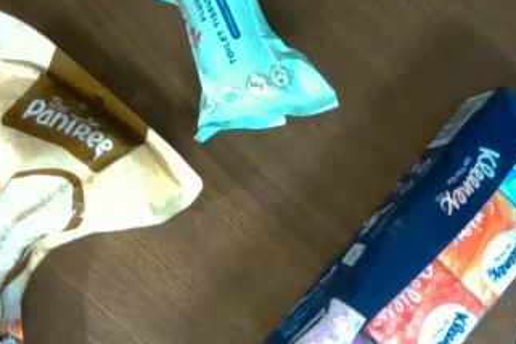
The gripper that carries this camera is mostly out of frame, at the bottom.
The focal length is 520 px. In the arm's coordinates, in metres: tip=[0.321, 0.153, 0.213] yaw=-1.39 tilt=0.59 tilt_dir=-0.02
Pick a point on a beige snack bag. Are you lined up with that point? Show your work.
Beige snack bag: at (81, 176)
Going straight down, the gripper lands at: (217, 245)
Offset right in the picture ~ -0.073 m
Offset up in the picture ~ 0.039 m
Picture right, in the arm's axes = (cos(yaw), sin(yaw)) = (cos(-1.39), sin(-1.39)) = (0.180, -0.984)
Picture up, in the arm's axes = (-sin(yaw), cos(yaw)) = (0.984, 0.180)
Move = offset right * picture right + offset up * picture up = -0.073 * (0.180, -0.984) + 0.039 * (0.984, 0.180) = (0.025, 0.079) m
New position = tip + move = (0.321, 0.153) + (0.025, 0.079) = (0.346, 0.232) m
Length of the move = sqrt(0.025**2 + 0.079**2) = 0.083 m
Lined up (within 0.02 m)? 0.083 >= 0.02, so no
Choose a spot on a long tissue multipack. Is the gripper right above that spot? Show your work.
Long tissue multipack: at (376, 327)
Going straight down, the gripper lands at: (217, 245)
Offset right in the picture ~ 0.079 m
Offset up in the picture ~ -0.037 m
Picture right, in the arm's axes = (cos(yaw), sin(yaw)) = (cos(-1.39), sin(-1.39)) = (0.180, -0.984)
Picture up, in the arm's axes = (-sin(yaw), cos(yaw)) = (0.984, 0.180)
Move = offset right * picture right + offset up * picture up = 0.079 * (0.180, -0.984) + (-0.037) * (0.984, 0.180) = (-0.022, -0.084) m
New position = tip + move = (0.321, 0.153) + (-0.022, -0.084) = (0.299, 0.069) m
Length of the move = sqrt((-0.022)**2 + (-0.084)**2) = 0.087 m
Lined up (within 0.02 m)? 0.087 >= 0.02, so no
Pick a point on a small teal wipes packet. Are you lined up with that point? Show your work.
Small teal wipes packet: at (262, 86)
Going straight down, the gripper lands at: (217, 245)
Offset right in the picture ~ 0.020 m
Offset up in the picture ~ 0.088 m
Picture right, in the arm's axes = (cos(yaw), sin(yaw)) = (cos(-1.39), sin(-1.39)) = (0.180, -0.984)
Picture up, in the arm's axes = (-sin(yaw), cos(yaw)) = (0.984, 0.180)
Move = offset right * picture right + offset up * picture up = 0.020 * (0.180, -0.984) + 0.088 * (0.984, 0.180) = (0.090, -0.004) m
New position = tip + move = (0.321, 0.153) + (0.090, -0.004) = (0.411, 0.149) m
Length of the move = sqrt(0.090**2 + (-0.004)**2) = 0.090 m
Lined up (within 0.02 m)? 0.090 >= 0.02, so no
